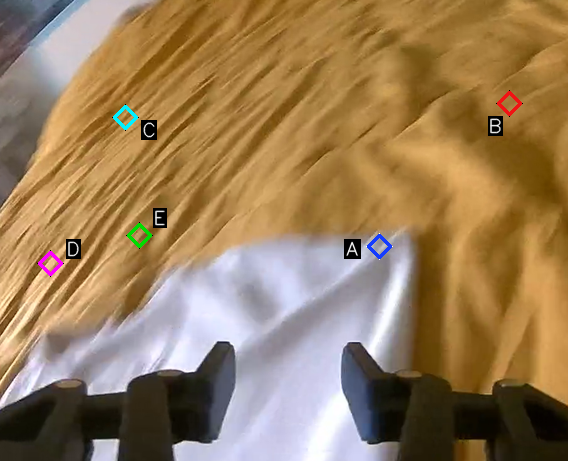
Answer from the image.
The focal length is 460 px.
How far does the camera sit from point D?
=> ~71.3 centimetres
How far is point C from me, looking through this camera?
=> ~112.5 centimetres
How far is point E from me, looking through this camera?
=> ~53.5 centimetres
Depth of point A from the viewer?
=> ~27.5 centimetres
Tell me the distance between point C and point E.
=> ~70.3 centimetres
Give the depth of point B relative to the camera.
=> ~31.3 centimetres
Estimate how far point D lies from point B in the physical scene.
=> ~70.7 centimetres
